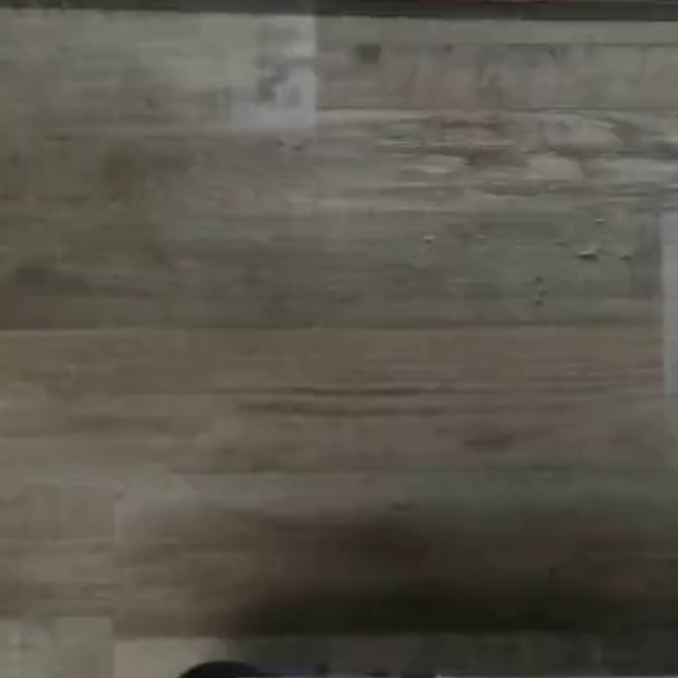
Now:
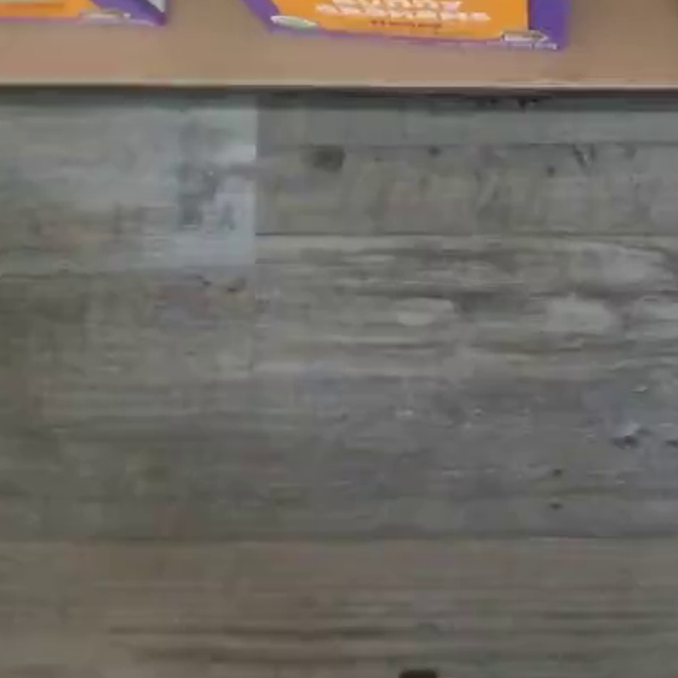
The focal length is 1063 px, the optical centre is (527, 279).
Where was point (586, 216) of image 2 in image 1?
[559, 96]
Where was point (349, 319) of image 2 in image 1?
[386, 170]
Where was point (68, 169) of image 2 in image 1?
[177, 58]
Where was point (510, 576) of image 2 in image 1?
[504, 354]
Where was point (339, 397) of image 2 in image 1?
[379, 226]
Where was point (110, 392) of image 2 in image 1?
[211, 222]
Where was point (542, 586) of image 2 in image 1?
[527, 361]
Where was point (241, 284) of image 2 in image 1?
[306, 144]
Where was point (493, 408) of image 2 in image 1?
[491, 234]
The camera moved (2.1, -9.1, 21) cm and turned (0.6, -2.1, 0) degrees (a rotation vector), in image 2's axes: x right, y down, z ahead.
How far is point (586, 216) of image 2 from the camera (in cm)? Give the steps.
In image 1: (559, 96)
Lens distortion: small
Without the rotation = (559, 96) rotated by (-0.6, 2.1, 0) degrees = (598, 107)
Disparity in y = 107 - 216 = -109 px
Pixels from centre = 107 - 279 = -172 px
Depth = (focal length * move down - pixels from centre * move ahead) / disparity = (1063 * (-9.1) - (-172) * 21) / (-109) = (-9673.3 - (-3612)) / (-109) = -6061.3 / (-109) = 55.6 cm
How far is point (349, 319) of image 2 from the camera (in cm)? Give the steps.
In image 1: (386, 170)
Lens distortion: small
Without the rotation = (386, 170) rotated by (-0.6, 2.1, 0) degrees = (426, 182)
Disparity in y = 182 - 319 = -137 px
Pixels from centre = 182 - 279 = -97 px
Depth = (focal length * move down - pixels from centre * move ahead) / disparity = (1063 * (-9.1) - (-97) * 21) / (-137) = (-9673.3 - (-2037)) / (-137) = -7636.3 / (-137) = 55.7 cm
